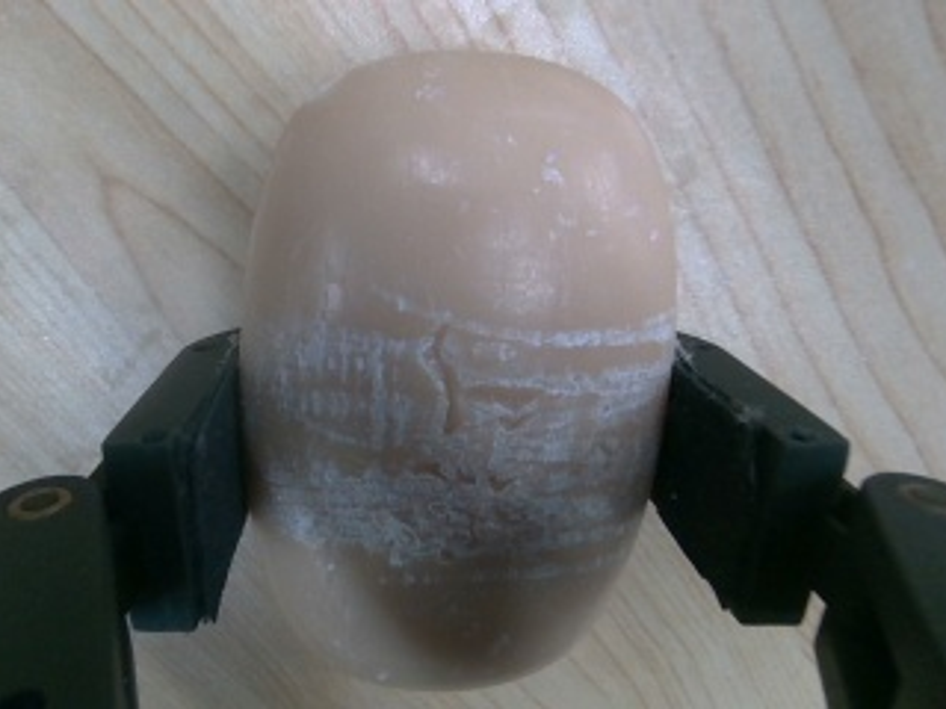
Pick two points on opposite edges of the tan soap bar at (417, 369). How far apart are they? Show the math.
Real size ≈ 5.1 cm
Opposite edges: (240, 369), (669, 369)
Size in pixels = 669 − 240 = 429 px
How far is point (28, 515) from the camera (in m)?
0.062
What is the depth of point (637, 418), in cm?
7.4
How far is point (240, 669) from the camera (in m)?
0.123
